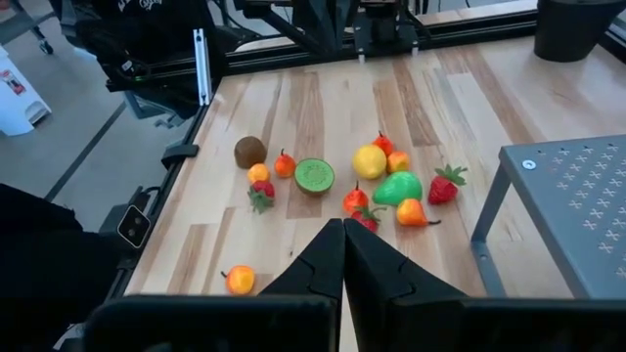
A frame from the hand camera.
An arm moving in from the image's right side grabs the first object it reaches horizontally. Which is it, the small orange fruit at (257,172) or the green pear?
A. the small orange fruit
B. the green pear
B.
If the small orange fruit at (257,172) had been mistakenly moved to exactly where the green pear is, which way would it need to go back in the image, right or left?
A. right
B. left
B.
